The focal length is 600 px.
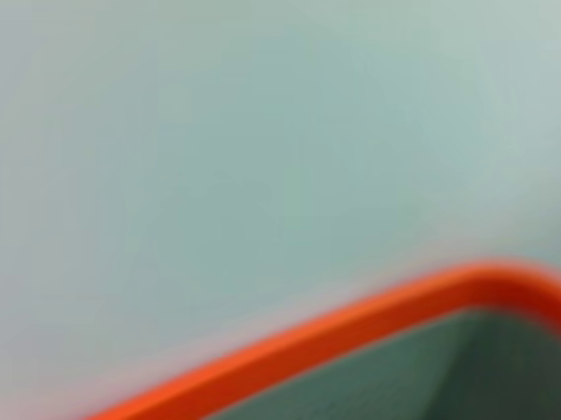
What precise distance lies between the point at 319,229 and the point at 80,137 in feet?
0.364

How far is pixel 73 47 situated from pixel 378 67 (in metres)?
0.114

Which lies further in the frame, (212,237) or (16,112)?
(212,237)

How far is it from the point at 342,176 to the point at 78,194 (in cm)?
10.8

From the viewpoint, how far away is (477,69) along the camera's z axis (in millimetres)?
262

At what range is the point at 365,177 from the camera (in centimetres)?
26.3

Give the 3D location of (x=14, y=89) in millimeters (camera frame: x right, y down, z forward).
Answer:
(-80, -36, 183)

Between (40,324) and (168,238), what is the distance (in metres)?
0.056

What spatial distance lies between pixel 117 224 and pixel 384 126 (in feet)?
0.380

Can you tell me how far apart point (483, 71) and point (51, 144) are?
0.591ft

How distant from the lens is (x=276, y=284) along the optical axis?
269mm

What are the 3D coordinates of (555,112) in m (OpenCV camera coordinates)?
(0.136, -0.049, 0.303)

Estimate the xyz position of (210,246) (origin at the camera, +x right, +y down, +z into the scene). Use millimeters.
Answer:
(-28, 15, 242)

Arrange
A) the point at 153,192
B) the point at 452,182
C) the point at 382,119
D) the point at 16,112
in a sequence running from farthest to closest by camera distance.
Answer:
the point at 452,182, the point at 382,119, the point at 153,192, the point at 16,112

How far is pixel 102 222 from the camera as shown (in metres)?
0.216

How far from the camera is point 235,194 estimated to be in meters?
0.236

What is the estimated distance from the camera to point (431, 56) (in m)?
0.247

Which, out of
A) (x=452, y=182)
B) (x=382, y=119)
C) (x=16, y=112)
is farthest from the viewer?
(x=452, y=182)

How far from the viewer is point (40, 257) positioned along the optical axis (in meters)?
0.212

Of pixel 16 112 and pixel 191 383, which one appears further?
pixel 191 383

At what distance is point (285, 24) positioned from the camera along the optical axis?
0.210 m

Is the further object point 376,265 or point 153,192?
point 376,265

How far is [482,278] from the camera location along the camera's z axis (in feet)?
1.019
